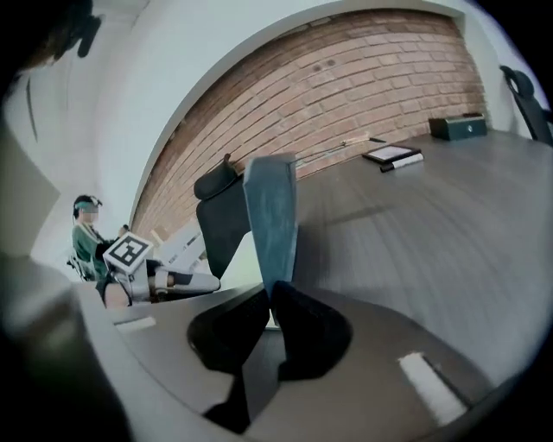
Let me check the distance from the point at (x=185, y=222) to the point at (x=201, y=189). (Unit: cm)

Straight-line distance, the point at (x=185, y=222) to the point at (x=201, y=189): 69.3 cm.

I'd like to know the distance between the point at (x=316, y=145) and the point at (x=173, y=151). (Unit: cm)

In the real scene, the point at (x=316, y=145) and the point at (x=173, y=151) are separated by 98.3 cm, point to point.

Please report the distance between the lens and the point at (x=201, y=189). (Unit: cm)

From where the picture was taken, the point at (x=201, y=189) is about 69.3 cm away.

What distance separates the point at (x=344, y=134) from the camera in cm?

In this image, the depth of the point at (x=344, y=134) is roughly 48.3 cm.

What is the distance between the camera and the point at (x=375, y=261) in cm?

In this image, the depth of the point at (x=375, y=261) is roughly 13.5 cm.

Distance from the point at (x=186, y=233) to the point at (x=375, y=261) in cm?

In the real scene, the point at (x=375, y=261) and the point at (x=186, y=233) are separated by 96.2 cm, point to point.

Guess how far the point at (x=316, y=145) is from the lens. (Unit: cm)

Measured from the camera, the point at (x=316, y=145) is 54.6 cm away.

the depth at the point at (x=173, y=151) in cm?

The point at (x=173, y=151) is at a depth of 75.2 cm.

